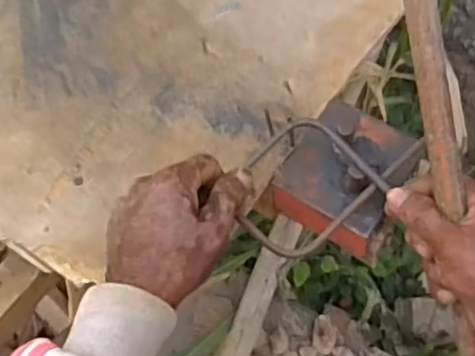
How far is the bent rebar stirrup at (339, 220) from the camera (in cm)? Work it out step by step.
Edges: (278, 260), (422, 138)
True size ≈ 14.6 cm
Apparent size = √((422 - 278)² + (260 - 138)²) = 189 px
Focal length ≈ 650 px
Depth = focal length × true size / apparent size = 650 × 14.6 / 189 = 50.2 cm
